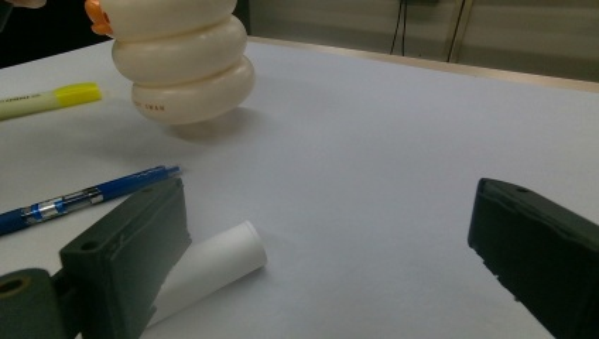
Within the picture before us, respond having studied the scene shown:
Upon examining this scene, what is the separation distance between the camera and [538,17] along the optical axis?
3.810 ft

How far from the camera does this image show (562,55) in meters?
1.19

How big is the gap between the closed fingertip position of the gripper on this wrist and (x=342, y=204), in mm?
88

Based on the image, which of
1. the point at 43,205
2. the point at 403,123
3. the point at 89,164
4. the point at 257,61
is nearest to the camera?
the point at 43,205

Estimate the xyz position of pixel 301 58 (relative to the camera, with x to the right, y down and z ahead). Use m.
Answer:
(0.004, -0.154, 0.428)

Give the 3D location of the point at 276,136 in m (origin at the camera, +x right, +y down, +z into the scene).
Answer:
(-0.020, -0.028, 0.266)

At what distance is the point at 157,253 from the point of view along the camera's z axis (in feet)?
0.25

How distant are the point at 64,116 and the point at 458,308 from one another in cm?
37.5

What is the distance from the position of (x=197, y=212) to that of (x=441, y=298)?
0.14m

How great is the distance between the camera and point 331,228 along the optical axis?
0.593 feet

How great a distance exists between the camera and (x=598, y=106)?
0.29m

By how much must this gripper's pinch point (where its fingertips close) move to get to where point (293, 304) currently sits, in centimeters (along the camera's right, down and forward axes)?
(-1.2, 5.7, 3.2)

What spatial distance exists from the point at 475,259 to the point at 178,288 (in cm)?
14.7

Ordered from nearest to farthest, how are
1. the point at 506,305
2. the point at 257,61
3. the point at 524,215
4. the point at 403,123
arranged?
the point at 524,215, the point at 506,305, the point at 403,123, the point at 257,61

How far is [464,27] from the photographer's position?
127.6cm

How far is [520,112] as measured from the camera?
0.29 meters

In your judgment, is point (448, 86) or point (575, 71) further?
point (575, 71)

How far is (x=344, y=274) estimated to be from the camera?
0.16 metres

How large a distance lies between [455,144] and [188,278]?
21.9 centimetres

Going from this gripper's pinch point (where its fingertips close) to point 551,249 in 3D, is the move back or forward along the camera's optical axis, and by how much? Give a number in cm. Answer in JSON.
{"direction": "back", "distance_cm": 4.8}

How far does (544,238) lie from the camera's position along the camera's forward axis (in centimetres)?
6.6

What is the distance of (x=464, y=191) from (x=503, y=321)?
0.291 feet

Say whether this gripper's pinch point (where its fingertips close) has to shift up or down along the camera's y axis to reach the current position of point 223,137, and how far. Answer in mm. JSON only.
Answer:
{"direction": "up", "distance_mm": 34}

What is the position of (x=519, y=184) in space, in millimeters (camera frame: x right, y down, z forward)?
(150, 10, 208)

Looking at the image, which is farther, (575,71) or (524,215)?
(575,71)

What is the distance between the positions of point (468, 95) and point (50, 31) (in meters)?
0.98

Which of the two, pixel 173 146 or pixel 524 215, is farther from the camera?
pixel 173 146
